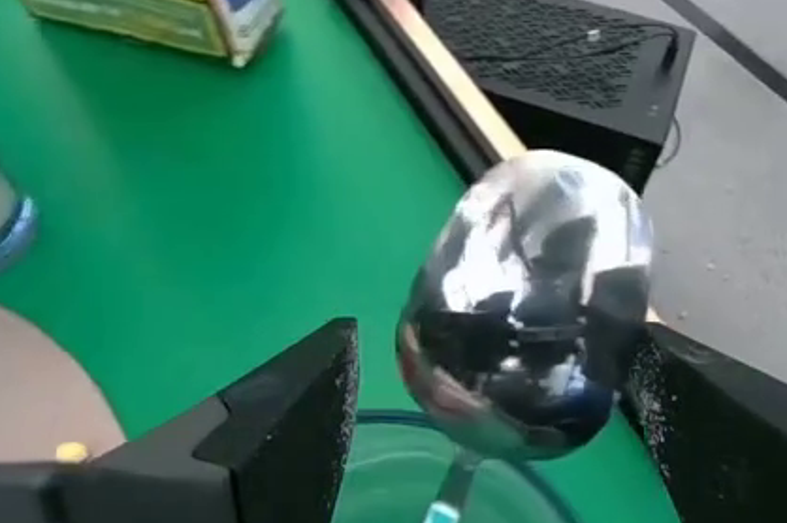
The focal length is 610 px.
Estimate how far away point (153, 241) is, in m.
0.318
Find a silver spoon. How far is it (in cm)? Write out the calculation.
Pixel: (531, 307)
Opposite edges: (400, 330), (610, 414)
Size in the image = √((610 - 400)² + (414 - 330)²) = 226 px
Physical size ≈ 4.0 cm
Depth = focal length · physical size / size in the image = 610 · 4.0 / 226 = 10.8 cm
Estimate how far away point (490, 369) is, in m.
0.101
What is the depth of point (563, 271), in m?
0.100
